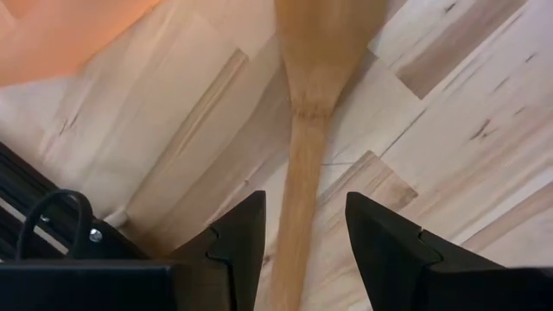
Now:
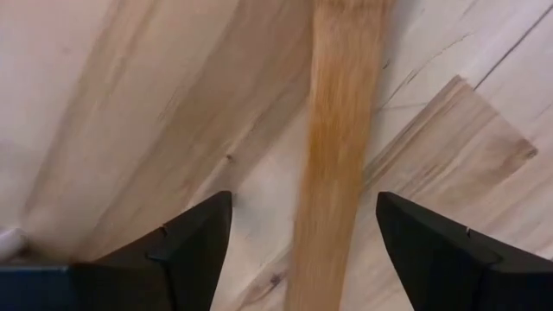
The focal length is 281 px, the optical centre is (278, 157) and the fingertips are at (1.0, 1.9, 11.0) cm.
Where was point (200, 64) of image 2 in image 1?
[234, 134]
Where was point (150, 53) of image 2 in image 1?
[210, 127]
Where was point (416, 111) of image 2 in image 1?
[348, 166]
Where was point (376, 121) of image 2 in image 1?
[325, 170]
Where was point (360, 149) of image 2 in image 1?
[315, 185]
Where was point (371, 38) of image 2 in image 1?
[319, 130]
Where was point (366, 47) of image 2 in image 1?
[316, 135]
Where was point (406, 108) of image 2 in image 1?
[343, 164]
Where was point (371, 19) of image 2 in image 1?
[319, 122]
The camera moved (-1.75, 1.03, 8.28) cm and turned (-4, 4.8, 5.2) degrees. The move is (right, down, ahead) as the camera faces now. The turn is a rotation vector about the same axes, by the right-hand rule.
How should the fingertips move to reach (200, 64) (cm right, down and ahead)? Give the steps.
In image 1: (234, 134)
Lens distortion: small
Corrected for the turn = (234, 134) rotated by (4, -4.8, -5.2) degrees = (206, 119)
Disparity in y = 119 - 64 = 55 px
Pixels from centre = 119 - 157 = -38 px
Depth = (focal length * move down - pixels from centre * move ahead) / disparity = (281 * 1.03 - (-38) * 8.28) / 55 = (289.43 - (-314.64)) / 55 = 604.07 / 55 = 11.0 cm
Right of the camera = (x - centre x) * depth / focal length = (200 - 278) * 11.0 / 281 = -3.1 cm
Down from the camera = (y - centre y) * depth / focal length = (64 - 157) * 11.0 / 281 = -3.6 cm
Offset = (right, down, depth) - fingertips = (-3.1, -3.6, 11.0) - (1.0, 1.9, 11.0) = (-4.1, -5.5, 0.0) cm
Between the fingers? no
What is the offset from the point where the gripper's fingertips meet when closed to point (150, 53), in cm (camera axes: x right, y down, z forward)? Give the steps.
In image 1: (210, 127)
Lens distortion: small
Corrected for the turn = (210, 127) rotated by (4, -4.8, -5.2) degrees = (180, 114)
Disparity in y = 114 - 53 = 61 px
Pixels from centre = 114 - 157 = -43 px
Depth = (focal length * move down - pixels from centre * move ahead) / disparity = (281 * 1.03 - (-43) * 8.28) / 61 = (289.43 - (-356.04)) / 61 = 645.47 / 61 = 10.6 cm
Right of the camera = (x - centre x) * depth / focal length = (150 - 278) * 10.6 / 281 = -4.8 cm
Down from the camera = (y - centre y) * depth / focal length = (53 - 157) * 10.6 / 281 = -3.9 cm
Offset = (right, down, depth) - fingertips = (-4.8, -3.9, 10.6) - (1.0, 1.9, 11.0) = (-5.8, -5.8, -0.4) cm
Between the fingers? no
